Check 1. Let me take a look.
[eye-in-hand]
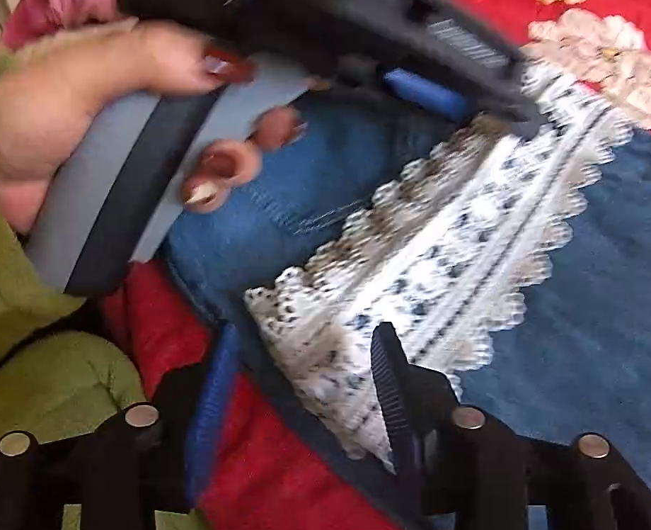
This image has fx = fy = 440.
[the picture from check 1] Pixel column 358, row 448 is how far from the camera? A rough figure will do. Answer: ~13 centimeters
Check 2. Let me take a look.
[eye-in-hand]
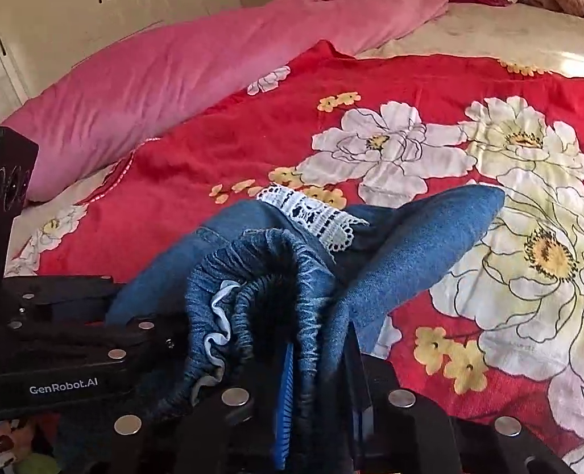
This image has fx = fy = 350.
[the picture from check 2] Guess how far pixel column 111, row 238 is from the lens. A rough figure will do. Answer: ~35 centimeters
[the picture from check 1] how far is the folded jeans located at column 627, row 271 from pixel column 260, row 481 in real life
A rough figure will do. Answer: ~17 centimeters
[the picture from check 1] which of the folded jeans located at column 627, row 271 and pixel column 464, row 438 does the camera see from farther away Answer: The folded jeans located at column 627, row 271
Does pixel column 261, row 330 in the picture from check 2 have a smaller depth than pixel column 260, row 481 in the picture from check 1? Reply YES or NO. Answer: YES
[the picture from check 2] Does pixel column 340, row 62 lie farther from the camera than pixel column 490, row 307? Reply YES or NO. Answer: YES
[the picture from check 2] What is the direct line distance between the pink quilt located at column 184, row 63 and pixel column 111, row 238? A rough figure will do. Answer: ~36 centimeters
